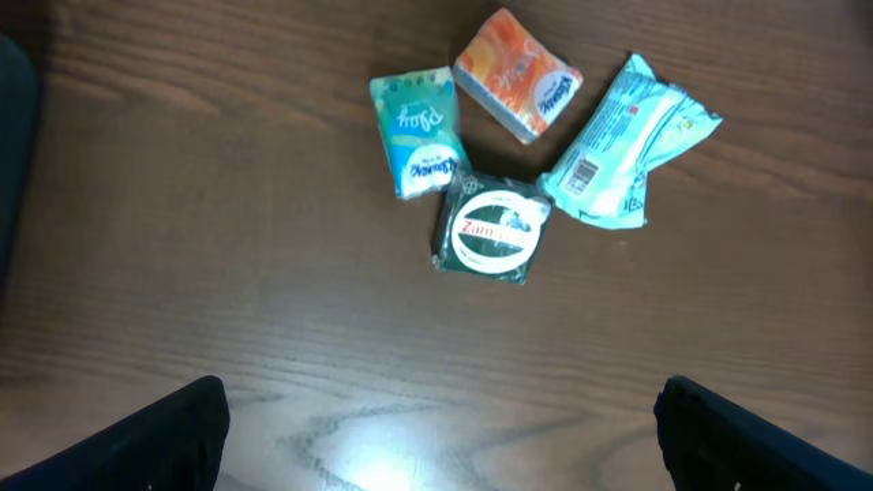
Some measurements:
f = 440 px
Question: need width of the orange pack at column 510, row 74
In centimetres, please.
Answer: Around 7.3 centimetres

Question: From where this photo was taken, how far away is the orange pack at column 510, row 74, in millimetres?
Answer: Around 283 millimetres

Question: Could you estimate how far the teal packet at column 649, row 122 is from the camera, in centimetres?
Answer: Around 29.0 centimetres

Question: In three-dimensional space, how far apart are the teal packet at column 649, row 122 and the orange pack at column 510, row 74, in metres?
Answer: Around 0.097 metres

